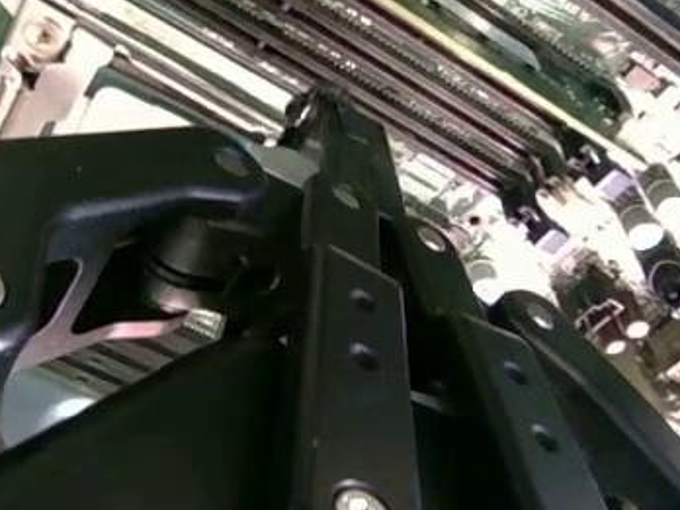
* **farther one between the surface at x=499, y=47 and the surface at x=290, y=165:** the surface at x=499, y=47
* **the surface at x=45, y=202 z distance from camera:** 3 inches
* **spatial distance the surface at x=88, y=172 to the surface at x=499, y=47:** 3 inches
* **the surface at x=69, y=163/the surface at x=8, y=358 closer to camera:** the surface at x=8, y=358
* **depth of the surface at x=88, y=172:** 4 inches
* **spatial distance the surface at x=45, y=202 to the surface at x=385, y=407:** 2 inches
